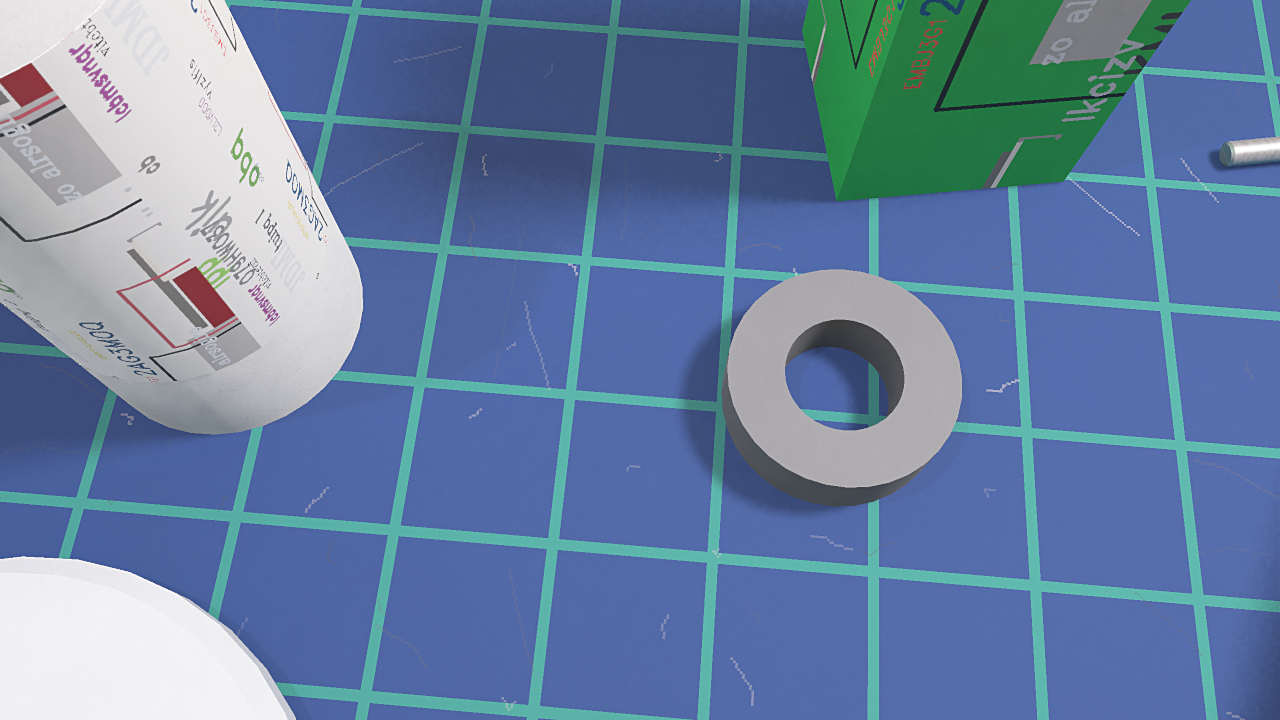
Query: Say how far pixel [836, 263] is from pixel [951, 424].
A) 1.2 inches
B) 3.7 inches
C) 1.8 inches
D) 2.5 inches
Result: D
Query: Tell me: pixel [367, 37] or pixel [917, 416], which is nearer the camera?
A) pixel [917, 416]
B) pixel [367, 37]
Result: A
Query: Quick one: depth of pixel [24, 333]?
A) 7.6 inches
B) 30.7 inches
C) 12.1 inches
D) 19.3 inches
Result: C
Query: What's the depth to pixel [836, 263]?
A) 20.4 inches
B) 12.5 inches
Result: B
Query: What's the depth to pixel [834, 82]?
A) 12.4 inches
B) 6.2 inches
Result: A
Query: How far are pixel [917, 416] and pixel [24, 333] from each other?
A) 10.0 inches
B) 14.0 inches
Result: A
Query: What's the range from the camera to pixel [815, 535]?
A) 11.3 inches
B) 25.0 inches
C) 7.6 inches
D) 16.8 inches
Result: A
